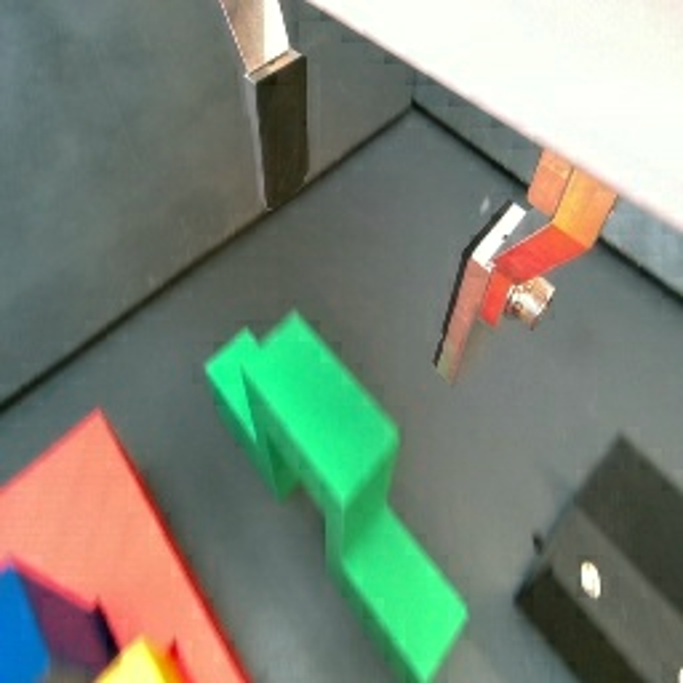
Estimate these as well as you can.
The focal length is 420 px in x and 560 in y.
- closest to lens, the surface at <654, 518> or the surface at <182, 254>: The surface at <654, 518>
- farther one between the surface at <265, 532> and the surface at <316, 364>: The surface at <265, 532>
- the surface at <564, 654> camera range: 205 millimetres
